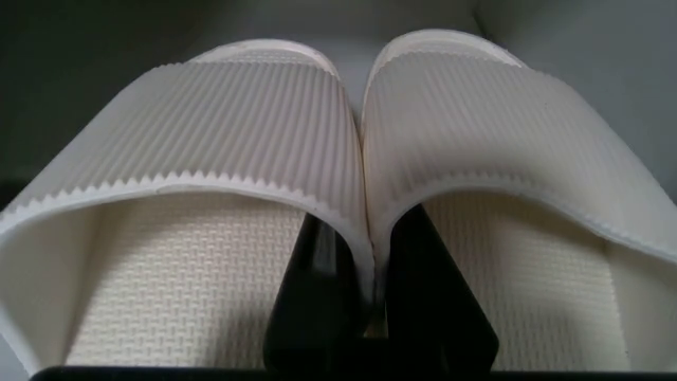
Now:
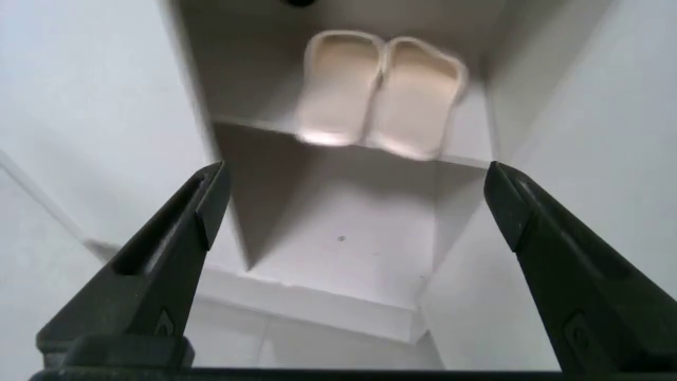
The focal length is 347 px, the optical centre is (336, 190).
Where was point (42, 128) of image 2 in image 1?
out of view
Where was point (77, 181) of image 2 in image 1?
out of view
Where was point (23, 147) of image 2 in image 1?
out of view
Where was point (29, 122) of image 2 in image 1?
out of view
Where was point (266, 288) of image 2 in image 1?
out of view
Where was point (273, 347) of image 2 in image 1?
out of view
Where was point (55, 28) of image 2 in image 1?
out of view
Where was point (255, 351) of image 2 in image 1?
out of view
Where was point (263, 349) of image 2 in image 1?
out of view
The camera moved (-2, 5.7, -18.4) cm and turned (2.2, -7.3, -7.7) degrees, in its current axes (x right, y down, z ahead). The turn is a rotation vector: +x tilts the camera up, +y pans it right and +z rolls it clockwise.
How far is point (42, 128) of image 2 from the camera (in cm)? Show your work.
In image 1: out of view, so can't triangulate
Depth by eye ≈ 29.6 cm
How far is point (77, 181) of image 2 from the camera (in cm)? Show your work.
In image 1: out of view, so can't triangulate
Depth by eye ≈ 34.2 cm
